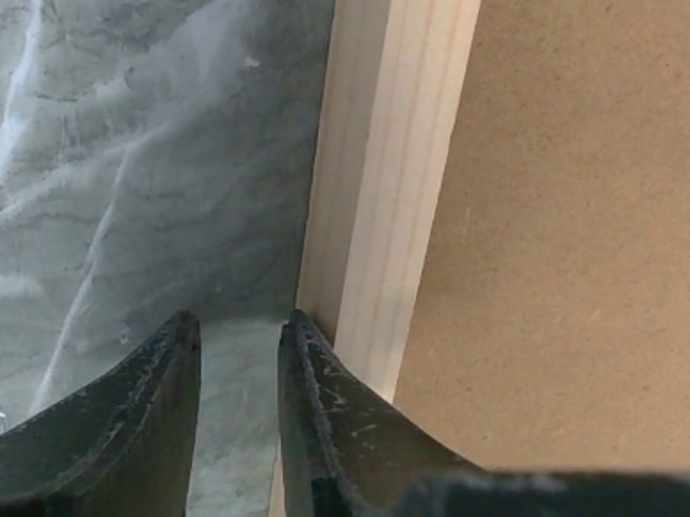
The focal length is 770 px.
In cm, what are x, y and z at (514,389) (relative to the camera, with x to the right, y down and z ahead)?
(3.9, 3.1, 18.5)

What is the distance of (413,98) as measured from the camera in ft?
0.397

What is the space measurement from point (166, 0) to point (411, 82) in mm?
40

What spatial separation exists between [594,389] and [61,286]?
128 mm

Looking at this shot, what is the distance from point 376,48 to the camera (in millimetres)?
117

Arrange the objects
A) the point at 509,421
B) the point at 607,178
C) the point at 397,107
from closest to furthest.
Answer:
the point at 397,107
the point at 607,178
the point at 509,421

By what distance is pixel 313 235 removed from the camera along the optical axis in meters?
0.142

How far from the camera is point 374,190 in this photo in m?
0.127

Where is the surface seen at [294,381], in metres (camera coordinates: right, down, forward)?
(-0.007, 0.017, 0.107)

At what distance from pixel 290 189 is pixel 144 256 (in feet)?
0.097

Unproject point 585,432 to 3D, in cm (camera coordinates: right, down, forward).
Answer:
(5.9, 4.3, 19.9)

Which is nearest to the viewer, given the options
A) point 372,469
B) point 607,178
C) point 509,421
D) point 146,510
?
point 372,469

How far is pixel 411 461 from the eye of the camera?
0.079 meters

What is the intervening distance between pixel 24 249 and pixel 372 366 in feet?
0.218

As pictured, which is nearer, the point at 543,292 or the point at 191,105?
the point at 191,105

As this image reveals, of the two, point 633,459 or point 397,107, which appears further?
point 633,459

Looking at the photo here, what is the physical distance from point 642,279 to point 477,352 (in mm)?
41

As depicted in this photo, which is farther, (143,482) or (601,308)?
(601,308)

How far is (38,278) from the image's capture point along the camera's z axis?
132mm

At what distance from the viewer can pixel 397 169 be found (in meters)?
0.127

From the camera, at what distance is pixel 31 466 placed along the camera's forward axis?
7.1 centimetres

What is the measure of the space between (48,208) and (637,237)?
0.122 m

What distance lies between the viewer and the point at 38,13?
0.356ft
